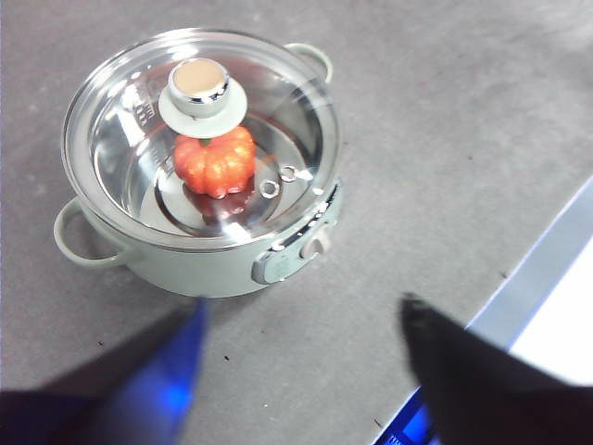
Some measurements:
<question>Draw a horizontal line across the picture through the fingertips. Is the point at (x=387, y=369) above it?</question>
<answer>No</answer>
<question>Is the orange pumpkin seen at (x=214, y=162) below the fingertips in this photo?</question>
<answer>No</answer>
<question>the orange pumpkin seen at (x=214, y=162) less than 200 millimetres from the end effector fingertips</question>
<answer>No</answer>
